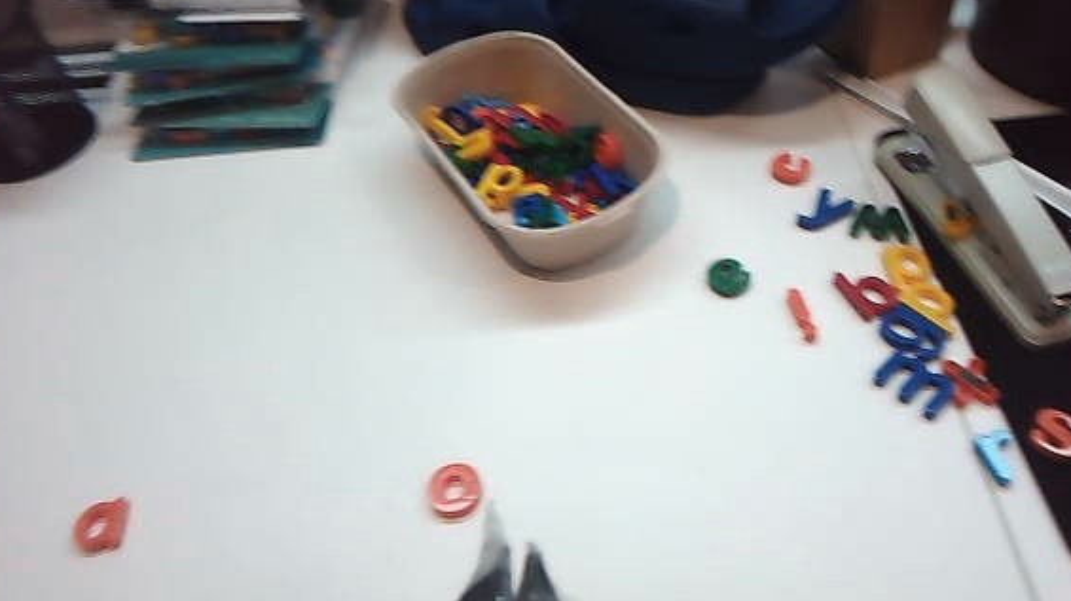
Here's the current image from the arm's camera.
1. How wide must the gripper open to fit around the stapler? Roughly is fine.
5 centimeters or so.
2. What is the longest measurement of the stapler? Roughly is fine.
Roughly 15 centimeters.
